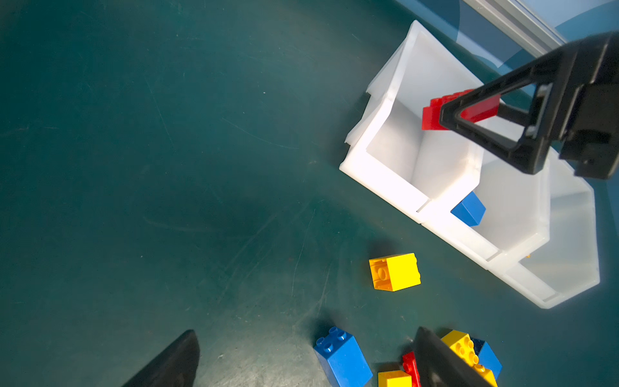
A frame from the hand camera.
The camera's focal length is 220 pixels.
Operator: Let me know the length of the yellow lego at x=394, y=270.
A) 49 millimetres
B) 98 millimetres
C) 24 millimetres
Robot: A
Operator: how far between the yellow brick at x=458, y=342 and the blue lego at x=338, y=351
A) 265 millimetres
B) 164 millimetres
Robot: B
